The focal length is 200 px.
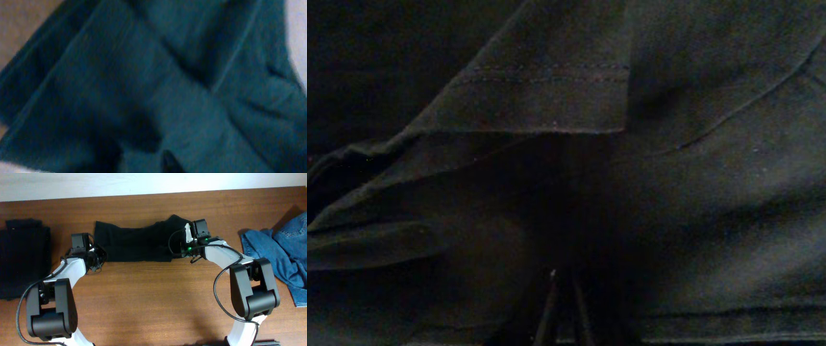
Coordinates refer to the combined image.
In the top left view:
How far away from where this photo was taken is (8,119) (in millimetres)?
76

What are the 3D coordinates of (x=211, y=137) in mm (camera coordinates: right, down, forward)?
(42, 37, 143)

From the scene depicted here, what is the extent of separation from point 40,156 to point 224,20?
124mm

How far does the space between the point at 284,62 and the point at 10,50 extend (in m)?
0.200

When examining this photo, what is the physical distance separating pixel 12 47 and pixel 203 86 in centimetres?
10.4

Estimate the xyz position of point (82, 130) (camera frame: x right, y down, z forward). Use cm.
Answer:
(-3.5, 2.2, 9.3)

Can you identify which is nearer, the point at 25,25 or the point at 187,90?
the point at 25,25

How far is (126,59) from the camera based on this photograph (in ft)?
0.323

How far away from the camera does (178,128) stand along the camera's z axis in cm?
12.4

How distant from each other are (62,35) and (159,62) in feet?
0.169

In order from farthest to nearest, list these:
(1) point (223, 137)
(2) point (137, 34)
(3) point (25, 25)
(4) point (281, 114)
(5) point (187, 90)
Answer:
(4) point (281, 114) > (1) point (223, 137) > (5) point (187, 90) > (2) point (137, 34) > (3) point (25, 25)

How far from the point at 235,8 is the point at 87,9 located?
8.9cm

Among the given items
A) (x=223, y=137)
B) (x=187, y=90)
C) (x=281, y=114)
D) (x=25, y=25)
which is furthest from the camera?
(x=281, y=114)

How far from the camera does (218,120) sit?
0.465ft

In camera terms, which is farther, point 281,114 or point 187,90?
point 281,114

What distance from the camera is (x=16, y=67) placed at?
7.5 centimetres

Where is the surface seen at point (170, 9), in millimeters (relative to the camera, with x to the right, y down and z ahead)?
(9, -41, 106)

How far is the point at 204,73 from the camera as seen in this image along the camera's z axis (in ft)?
0.409

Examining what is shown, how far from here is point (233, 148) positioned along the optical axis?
0.161 m

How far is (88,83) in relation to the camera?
0.090m

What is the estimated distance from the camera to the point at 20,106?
7.7 centimetres

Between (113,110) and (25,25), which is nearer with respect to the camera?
(25,25)
